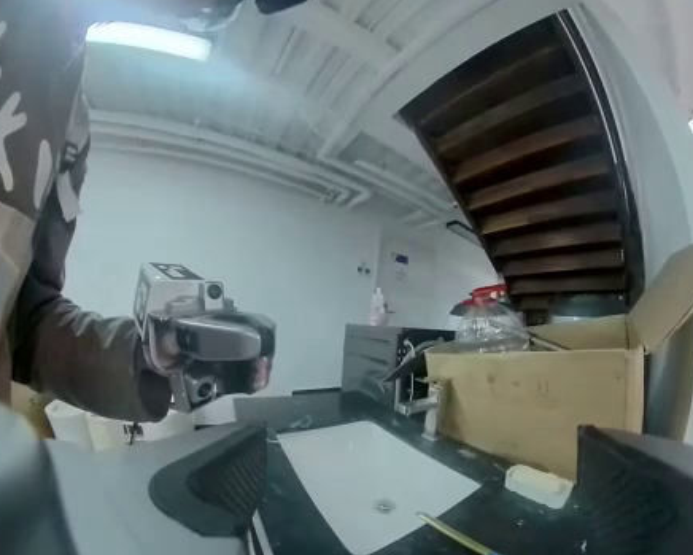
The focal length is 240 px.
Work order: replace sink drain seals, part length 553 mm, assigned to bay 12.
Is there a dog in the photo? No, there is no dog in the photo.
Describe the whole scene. A white sink is set into a dark countertop in a room with white walls and pipes along the ceiling. An open cardboard box stands on the right, below the underside of a dark staircase. On the left, a person in dark sleeves is holding a grey and white device.
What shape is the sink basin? Roughly rectangular
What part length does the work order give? The work order gives a part length of 553 mm.
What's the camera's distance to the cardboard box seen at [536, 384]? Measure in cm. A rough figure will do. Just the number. 34
